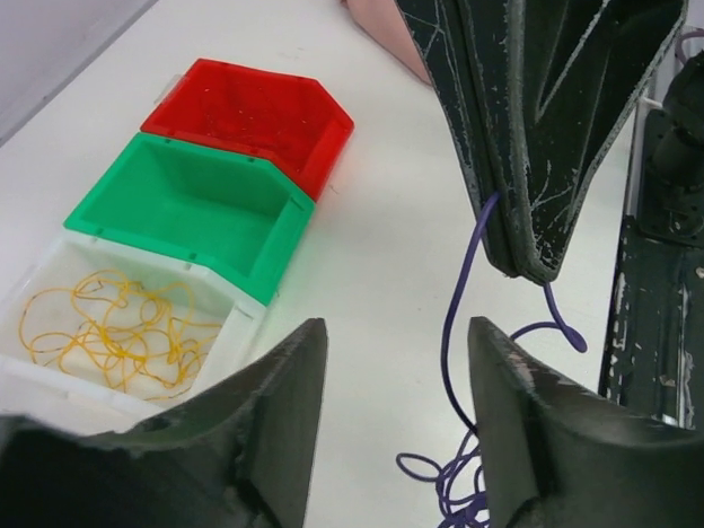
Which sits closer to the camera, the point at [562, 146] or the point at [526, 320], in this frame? point at [562, 146]
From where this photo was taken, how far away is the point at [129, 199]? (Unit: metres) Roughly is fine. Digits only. 0.49
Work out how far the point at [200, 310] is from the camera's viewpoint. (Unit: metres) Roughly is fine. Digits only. 0.46
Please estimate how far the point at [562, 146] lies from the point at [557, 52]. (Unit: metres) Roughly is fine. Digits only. 0.02
